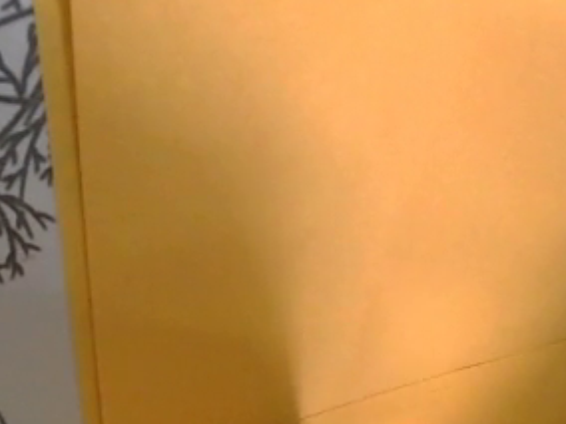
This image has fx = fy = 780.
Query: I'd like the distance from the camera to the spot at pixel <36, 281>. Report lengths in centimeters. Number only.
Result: 6.9
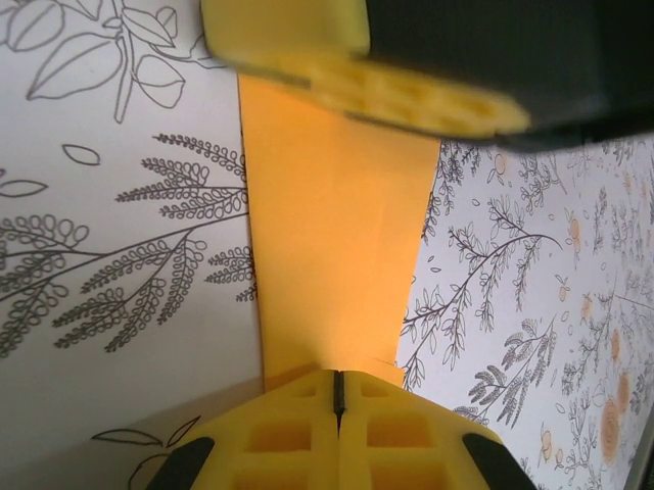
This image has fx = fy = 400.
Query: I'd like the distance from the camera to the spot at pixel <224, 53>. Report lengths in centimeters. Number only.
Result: 7.6
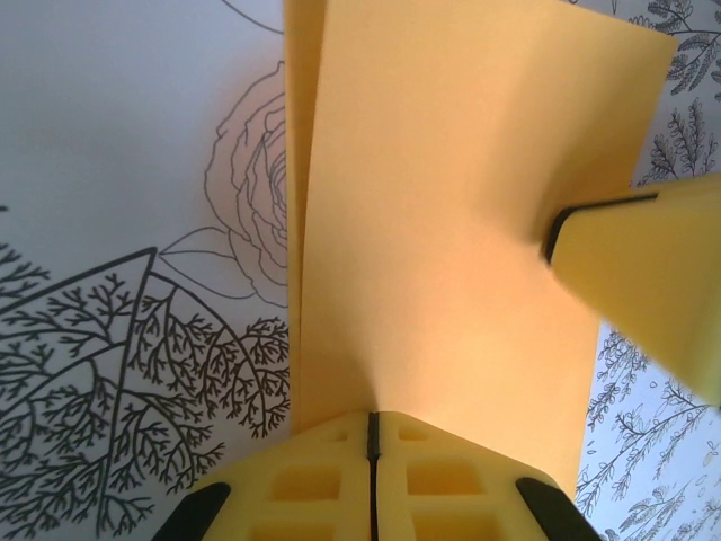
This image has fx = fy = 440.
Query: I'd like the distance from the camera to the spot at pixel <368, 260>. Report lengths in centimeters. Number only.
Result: 8.4
